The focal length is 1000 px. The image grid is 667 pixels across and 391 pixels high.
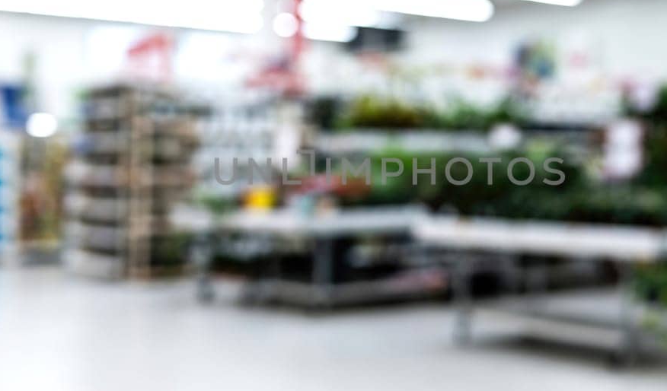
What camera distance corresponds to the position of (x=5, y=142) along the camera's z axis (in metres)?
13.2

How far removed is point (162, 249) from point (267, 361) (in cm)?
477

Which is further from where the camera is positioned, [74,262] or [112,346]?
[74,262]

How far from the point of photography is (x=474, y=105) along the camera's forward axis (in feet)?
32.3

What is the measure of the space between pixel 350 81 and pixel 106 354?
4.29 m

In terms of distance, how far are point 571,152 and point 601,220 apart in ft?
9.04

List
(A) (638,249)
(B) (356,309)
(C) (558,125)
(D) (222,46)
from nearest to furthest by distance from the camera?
(A) (638,249) < (B) (356,309) < (C) (558,125) < (D) (222,46)

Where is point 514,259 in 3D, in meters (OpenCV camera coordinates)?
(1.70, 0.60, 9.30)

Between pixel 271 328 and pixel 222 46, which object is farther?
pixel 222 46

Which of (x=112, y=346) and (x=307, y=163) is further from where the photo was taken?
(x=307, y=163)

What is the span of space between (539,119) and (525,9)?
31.8ft

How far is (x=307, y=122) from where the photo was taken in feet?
31.8

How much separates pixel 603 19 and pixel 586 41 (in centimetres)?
53

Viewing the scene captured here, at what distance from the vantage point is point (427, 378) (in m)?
5.68

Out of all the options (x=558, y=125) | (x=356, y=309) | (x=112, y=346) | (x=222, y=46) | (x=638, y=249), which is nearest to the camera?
(x=638, y=249)

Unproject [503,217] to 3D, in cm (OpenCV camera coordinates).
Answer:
(112, 14, 650)

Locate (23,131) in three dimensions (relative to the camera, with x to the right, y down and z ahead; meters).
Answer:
(-4.98, -1.03, 16.28)

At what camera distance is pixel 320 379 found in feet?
18.5

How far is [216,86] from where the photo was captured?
11.8m

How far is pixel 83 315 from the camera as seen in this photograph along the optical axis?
8150 mm

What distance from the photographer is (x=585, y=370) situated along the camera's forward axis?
5928 millimetres

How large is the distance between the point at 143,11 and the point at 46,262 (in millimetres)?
4864

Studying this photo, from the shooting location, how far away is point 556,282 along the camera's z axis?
9.88m
